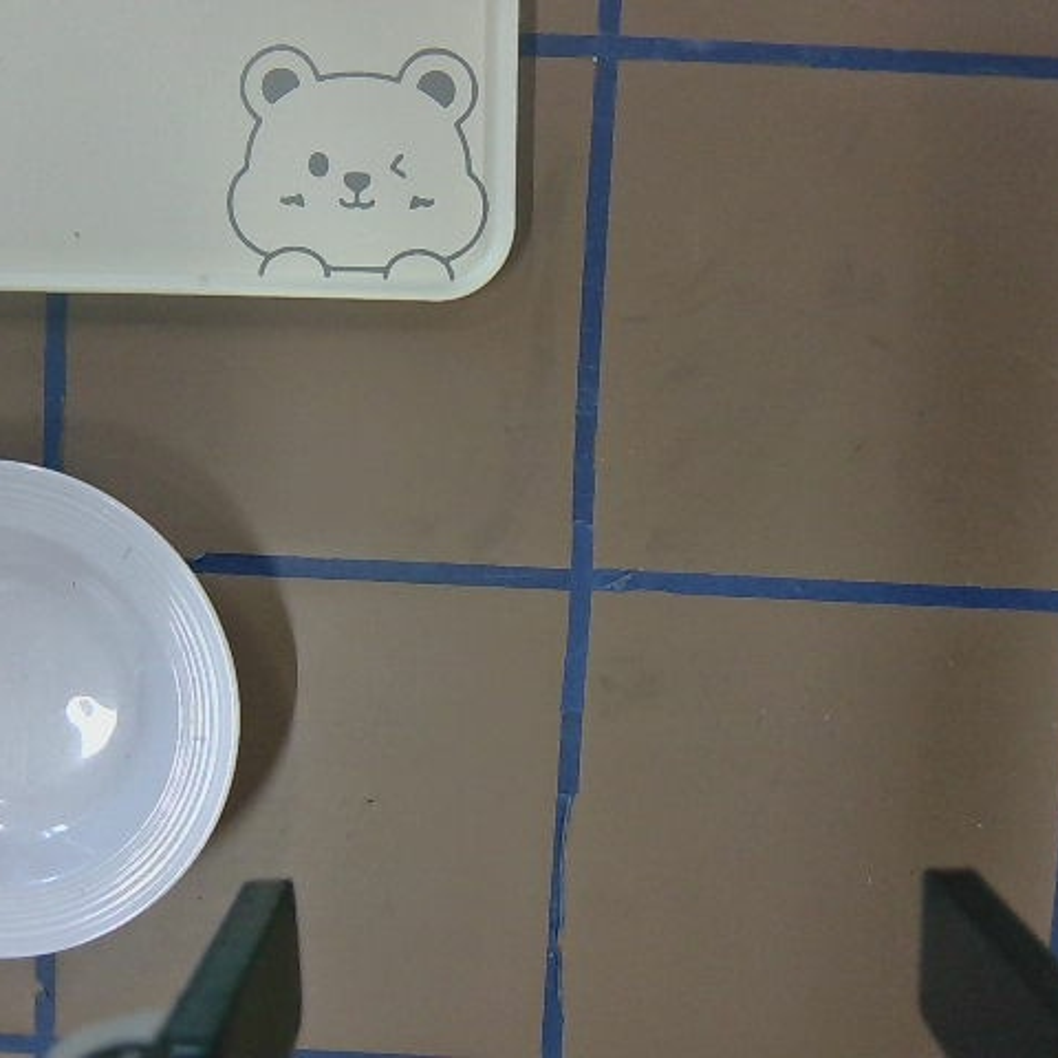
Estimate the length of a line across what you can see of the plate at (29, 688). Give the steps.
Actual size ≈ 22.2 cm
Opposite edges: (27, 466), (27, 955)
Size in pixels = 955 - 466 = 489 px
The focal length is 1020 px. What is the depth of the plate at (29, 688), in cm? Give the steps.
Distance = focal length * actual size / size in pixels = 1020 * 22.2 / 489 = 46.3 cm
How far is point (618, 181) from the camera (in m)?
0.461
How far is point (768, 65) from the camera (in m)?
0.456
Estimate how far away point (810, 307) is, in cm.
46.5
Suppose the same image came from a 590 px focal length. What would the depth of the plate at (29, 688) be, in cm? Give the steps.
Distance = focal length * actual size / size in pixels = 590 * 22.2 / 489 = 26.8 cm
